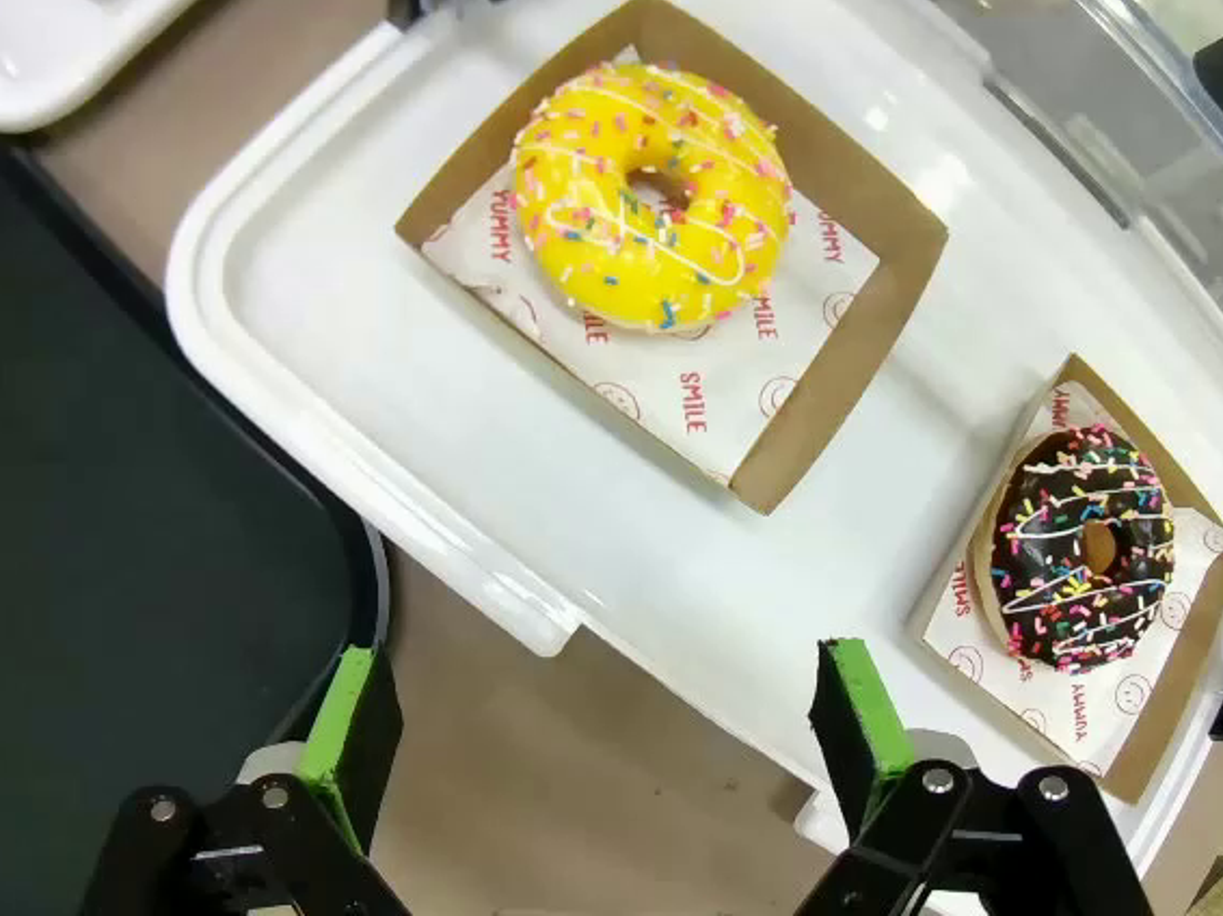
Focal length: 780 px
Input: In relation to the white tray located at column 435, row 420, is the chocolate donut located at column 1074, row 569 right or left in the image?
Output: right
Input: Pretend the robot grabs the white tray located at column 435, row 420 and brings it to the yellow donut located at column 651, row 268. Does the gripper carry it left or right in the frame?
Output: right
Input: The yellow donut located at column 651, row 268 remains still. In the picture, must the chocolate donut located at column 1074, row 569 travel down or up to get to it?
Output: up
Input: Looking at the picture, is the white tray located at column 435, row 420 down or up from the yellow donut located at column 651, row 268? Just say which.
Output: down
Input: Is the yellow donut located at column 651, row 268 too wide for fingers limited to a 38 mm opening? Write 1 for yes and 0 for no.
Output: 1
